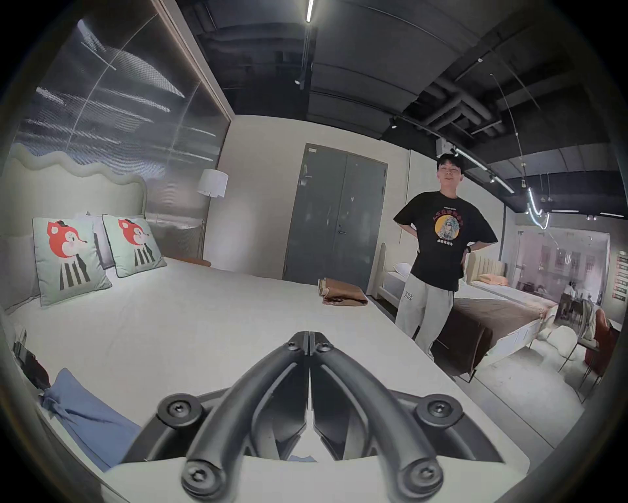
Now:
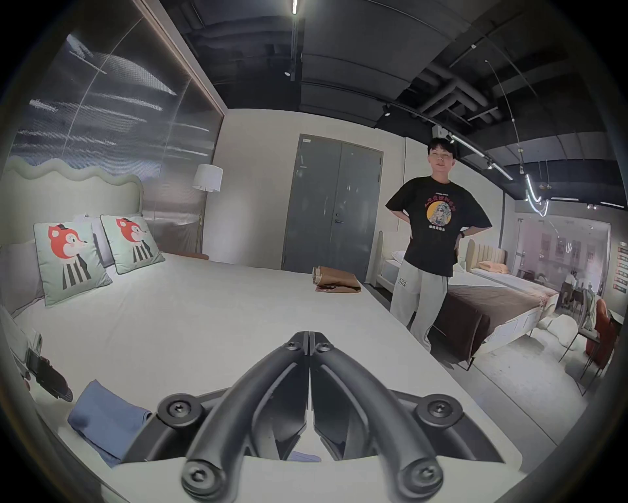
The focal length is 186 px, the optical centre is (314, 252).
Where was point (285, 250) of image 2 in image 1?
[287, 259]
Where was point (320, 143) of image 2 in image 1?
[325, 153]
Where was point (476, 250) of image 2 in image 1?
[477, 262]
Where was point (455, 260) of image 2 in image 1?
[461, 275]
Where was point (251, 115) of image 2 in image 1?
[258, 122]
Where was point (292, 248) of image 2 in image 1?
[294, 258]
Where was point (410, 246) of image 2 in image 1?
[417, 260]
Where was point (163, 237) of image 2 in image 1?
[164, 241]
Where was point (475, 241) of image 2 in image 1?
[476, 254]
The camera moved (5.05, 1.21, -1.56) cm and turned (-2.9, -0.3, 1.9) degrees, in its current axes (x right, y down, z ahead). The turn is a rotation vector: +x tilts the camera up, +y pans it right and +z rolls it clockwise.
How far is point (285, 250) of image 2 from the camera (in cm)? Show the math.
In image 1: (287, 259)
Lens distortion: small
With the camera's turn undone = (287, 259) rotated by (2.9, 0.3, -1.9) degrees = (288, 250)
Shift in x = 288 - 285 = 3 px, too small to triangulate
Depth ≈ 292.9 cm
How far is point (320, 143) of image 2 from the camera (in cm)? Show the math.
In image 1: (325, 153)
Lens distortion: too large to triangulate
Depth ≈ 269.0 cm
